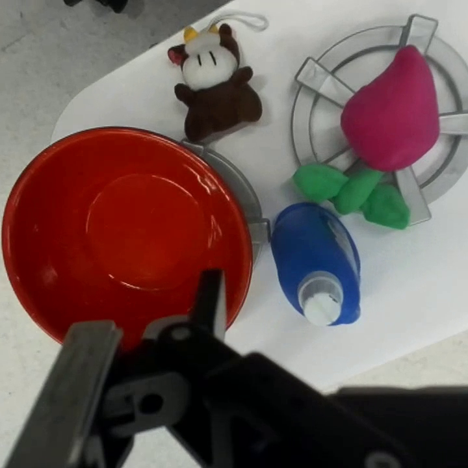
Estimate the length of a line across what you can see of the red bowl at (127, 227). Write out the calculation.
Actual size ≈ 15.7 cm
Edge pixels: (4, 264), (240, 208)
Size in pixels = √((240 − 4)² + (264 − 208)²) = 243 px
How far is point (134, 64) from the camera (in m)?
0.348
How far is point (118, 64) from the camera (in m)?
0.800
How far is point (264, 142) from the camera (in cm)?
35.7
